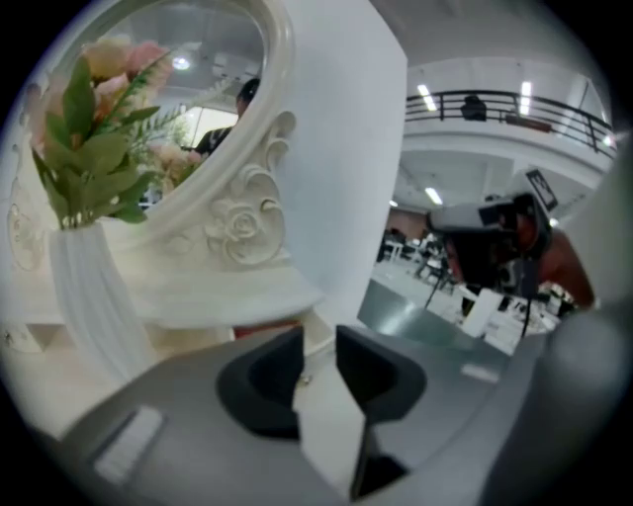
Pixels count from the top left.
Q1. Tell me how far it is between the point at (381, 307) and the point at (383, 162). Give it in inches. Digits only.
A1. 81.5

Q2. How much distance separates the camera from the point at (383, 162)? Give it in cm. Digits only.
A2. 48.1

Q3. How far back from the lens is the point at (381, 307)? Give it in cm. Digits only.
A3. 205.1

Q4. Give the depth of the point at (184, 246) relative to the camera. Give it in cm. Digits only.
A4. 20.1

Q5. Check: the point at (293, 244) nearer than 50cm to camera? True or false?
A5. True.

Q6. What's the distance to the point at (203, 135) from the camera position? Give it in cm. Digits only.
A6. 17.3

